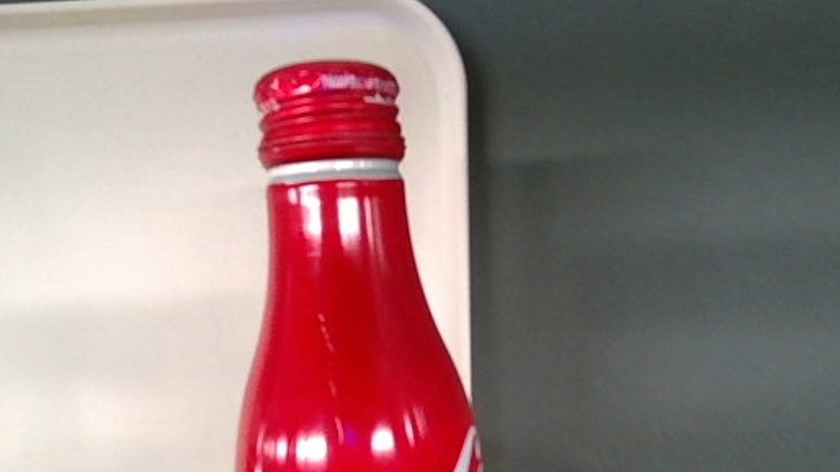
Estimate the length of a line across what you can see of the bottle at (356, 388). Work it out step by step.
Actual size ≈ 4.1 cm
Edges: (247, 388), (463, 388)
Size in pixels = 463 − 247 = 216 px
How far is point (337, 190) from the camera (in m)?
0.112
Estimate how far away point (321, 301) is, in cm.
11.2
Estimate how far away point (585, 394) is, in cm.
22.9
